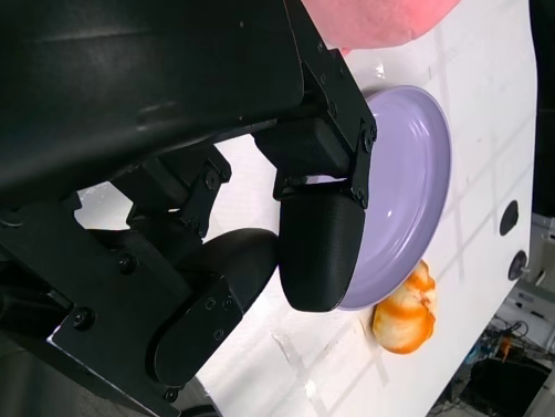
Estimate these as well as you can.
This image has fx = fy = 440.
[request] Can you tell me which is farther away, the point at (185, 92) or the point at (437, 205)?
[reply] The point at (437, 205)
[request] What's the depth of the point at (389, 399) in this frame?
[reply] 58.7 centimeters
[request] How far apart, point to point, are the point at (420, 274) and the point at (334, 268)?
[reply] 38.9 centimeters
